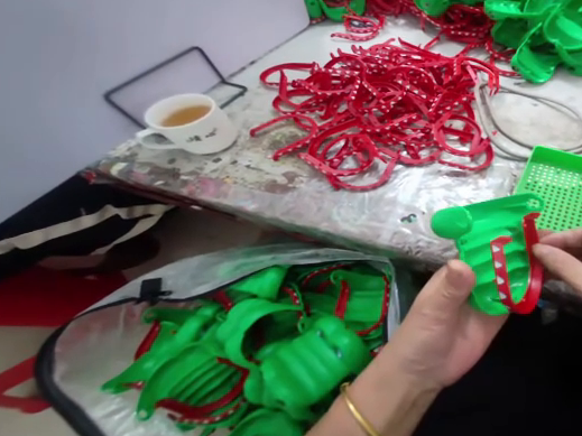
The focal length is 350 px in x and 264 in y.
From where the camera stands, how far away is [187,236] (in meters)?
1.324

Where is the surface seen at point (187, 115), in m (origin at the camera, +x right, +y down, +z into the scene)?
(-0.120, -0.165, 0.470)

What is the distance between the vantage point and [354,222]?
1.329 ft

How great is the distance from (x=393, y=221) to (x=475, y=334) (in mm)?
168

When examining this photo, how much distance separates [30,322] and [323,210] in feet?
2.686

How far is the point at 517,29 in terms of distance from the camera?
0.430 meters

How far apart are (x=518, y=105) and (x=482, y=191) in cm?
20.7

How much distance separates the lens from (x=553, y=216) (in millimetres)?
320

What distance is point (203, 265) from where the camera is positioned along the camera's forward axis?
23.42 inches

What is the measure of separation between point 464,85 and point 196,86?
0.381m

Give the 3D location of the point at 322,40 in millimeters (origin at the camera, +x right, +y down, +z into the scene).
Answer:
(39, -418, 589)

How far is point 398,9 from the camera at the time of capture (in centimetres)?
57.3

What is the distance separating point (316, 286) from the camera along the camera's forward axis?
57.3 centimetres

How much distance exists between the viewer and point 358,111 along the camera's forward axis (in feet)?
1.436

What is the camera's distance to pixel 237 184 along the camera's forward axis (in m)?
0.470

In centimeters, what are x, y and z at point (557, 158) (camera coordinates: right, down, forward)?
(29.6, -7.8, 32.8)

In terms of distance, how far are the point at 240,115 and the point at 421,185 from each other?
295mm

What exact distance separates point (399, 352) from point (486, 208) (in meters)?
0.145
